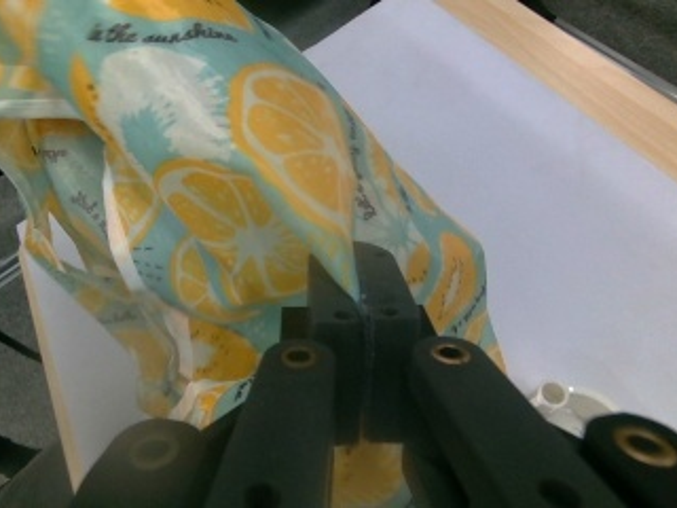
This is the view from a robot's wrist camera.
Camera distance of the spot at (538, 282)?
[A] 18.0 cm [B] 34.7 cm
B
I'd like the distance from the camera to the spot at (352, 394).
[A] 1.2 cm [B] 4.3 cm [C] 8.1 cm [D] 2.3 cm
C
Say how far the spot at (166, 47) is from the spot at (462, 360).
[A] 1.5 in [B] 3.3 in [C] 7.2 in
B
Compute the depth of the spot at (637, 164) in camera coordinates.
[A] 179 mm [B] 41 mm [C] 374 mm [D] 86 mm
C
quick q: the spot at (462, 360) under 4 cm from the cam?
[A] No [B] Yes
A
